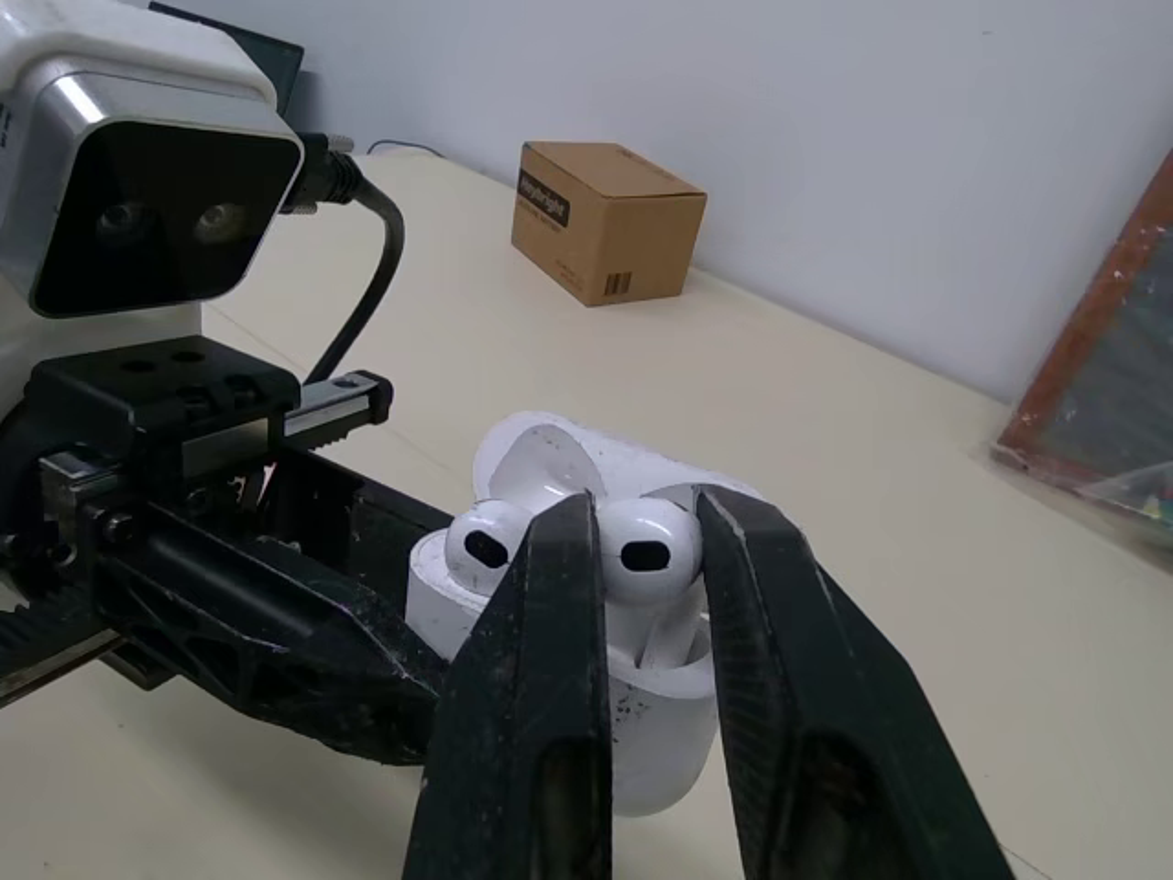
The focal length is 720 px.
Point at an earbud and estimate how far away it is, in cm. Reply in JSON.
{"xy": [482, 541], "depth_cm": 10.4}
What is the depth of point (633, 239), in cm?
61.2
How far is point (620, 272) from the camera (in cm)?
62.0
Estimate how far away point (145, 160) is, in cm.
10.9
